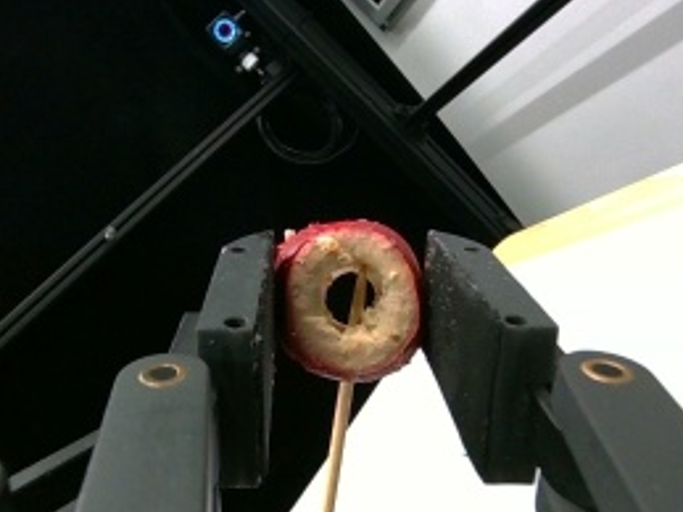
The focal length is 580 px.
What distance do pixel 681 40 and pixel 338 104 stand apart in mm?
758

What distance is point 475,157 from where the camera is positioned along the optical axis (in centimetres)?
173.3

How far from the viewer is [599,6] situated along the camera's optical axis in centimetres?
130.6

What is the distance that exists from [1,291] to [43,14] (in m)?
0.61

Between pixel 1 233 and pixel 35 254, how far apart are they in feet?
0.25

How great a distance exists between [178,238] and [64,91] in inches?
15.63

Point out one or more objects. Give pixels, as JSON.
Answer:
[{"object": "red-skinned ring slice", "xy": [352, 299]}]

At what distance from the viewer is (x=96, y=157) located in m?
1.18

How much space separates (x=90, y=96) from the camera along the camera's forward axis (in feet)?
3.96

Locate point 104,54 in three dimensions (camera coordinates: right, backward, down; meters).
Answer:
(-0.533, -1.240, -0.453)

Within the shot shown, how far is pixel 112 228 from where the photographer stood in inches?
44.86

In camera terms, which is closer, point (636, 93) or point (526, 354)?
point (526, 354)

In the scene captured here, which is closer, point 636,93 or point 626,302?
point 626,302

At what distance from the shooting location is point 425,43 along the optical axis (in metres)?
1.59

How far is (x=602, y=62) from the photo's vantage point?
1376mm

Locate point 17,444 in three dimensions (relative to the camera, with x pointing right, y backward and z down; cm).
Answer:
(-59.1, -100.7, 34.3)

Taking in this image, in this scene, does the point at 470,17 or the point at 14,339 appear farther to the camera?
the point at 470,17

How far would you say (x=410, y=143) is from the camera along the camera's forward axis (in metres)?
1.41
